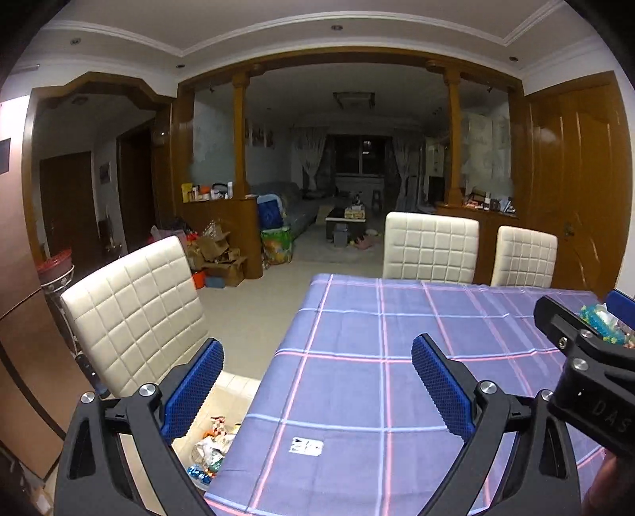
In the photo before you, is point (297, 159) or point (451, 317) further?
point (297, 159)

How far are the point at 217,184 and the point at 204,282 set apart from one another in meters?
1.110

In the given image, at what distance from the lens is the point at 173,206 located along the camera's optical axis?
2301mm

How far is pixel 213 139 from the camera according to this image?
2491 mm

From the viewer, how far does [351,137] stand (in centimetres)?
456.9

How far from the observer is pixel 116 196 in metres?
2.517

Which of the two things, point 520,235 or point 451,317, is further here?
point 520,235

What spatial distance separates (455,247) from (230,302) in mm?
1882

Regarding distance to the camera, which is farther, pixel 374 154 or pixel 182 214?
pixel 374 154

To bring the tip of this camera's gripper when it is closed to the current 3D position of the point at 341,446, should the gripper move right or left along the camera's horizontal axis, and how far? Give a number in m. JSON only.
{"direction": "right", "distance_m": 0.035}

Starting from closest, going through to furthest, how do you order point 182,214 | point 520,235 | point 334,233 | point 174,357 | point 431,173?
point 174,357 < point 520,235 < point 182,214 < point 334,233 < point 431,173

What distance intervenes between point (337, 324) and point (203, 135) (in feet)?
9.395

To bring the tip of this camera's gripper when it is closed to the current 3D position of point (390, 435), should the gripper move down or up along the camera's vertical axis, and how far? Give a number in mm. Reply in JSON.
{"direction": "down", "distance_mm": 212}

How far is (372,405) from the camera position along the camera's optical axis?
0.349 m

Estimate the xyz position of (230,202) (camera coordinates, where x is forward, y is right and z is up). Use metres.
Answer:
(2.278, -0.872, 0.671)

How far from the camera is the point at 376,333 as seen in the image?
0.532 metres

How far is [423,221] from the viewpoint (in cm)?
85.1

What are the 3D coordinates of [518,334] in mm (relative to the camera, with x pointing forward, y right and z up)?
(464, 530, -170)

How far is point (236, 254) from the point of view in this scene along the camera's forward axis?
2.400m

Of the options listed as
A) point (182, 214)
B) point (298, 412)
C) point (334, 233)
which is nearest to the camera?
point (298, 412)

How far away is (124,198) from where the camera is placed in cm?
255.3

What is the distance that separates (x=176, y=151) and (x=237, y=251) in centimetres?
135.4

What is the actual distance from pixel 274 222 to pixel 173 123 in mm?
1748

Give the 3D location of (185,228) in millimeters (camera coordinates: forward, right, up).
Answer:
(2362, -1443, 453)

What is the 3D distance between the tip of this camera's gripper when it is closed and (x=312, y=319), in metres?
0.465

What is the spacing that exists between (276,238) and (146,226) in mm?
2132

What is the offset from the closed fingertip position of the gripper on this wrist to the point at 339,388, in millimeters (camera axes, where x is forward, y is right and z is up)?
(256, 39, -172)
